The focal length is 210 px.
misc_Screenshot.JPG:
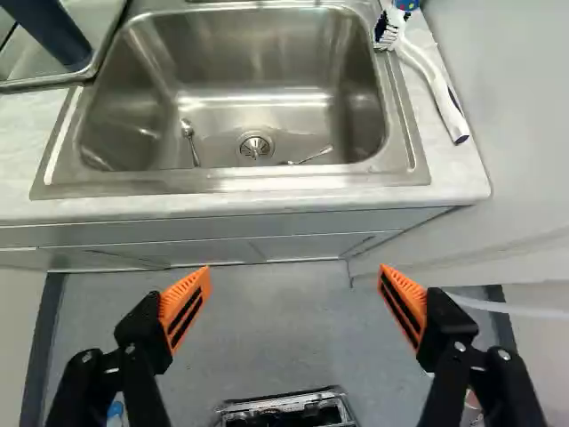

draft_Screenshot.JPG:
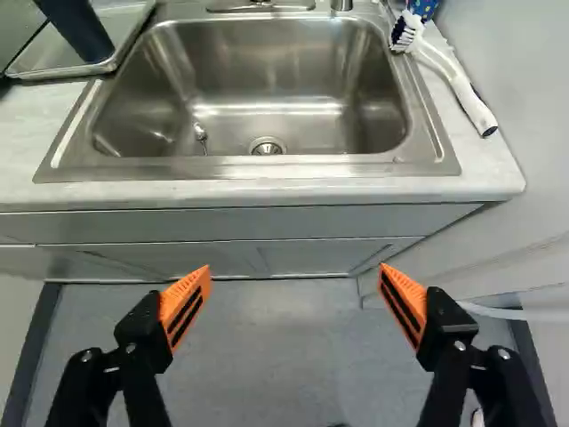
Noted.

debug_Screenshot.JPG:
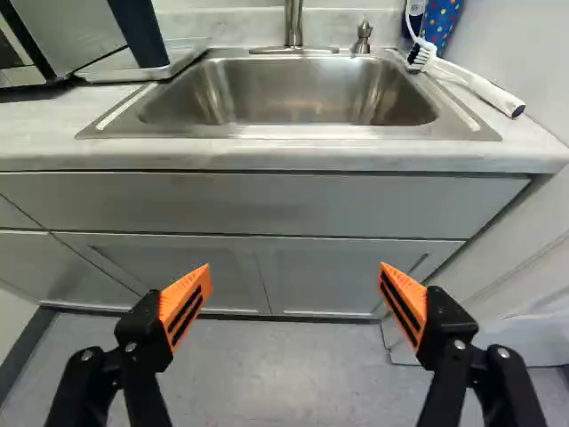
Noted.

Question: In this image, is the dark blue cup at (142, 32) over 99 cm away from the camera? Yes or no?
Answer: no

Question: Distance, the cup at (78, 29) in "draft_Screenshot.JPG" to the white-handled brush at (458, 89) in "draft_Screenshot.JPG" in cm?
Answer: 68.1 cm

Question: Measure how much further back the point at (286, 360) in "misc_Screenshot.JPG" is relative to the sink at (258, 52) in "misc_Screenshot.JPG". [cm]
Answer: 48.9 cm

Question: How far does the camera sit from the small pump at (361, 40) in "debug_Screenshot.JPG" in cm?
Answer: 60.3 cm

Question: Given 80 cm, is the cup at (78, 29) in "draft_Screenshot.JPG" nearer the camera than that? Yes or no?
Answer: yes

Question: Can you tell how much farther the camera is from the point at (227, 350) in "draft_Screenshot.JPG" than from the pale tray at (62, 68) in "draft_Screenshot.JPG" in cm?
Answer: 58.3 cm

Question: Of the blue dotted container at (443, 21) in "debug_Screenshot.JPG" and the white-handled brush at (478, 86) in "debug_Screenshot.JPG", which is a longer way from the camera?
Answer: the blue dotted container

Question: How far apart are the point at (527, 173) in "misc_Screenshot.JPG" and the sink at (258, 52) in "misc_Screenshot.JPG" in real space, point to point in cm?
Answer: 61.3 cm

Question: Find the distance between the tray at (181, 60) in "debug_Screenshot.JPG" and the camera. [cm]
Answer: 51.5 cm

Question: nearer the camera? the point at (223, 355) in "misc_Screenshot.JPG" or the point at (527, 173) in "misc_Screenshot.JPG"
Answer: the point at (527, 173) in "misc_Screenshot.JPG"

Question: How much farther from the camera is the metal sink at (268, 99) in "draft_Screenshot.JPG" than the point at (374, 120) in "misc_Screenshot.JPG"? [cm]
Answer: 23.2 cm

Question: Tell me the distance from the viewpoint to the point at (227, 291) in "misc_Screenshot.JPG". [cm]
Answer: 111.8 cm

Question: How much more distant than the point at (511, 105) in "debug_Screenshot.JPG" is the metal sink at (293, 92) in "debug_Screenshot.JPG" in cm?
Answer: 31.9 cm

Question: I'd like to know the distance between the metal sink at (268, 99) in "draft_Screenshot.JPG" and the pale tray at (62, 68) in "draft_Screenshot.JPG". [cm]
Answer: 45.3 cm

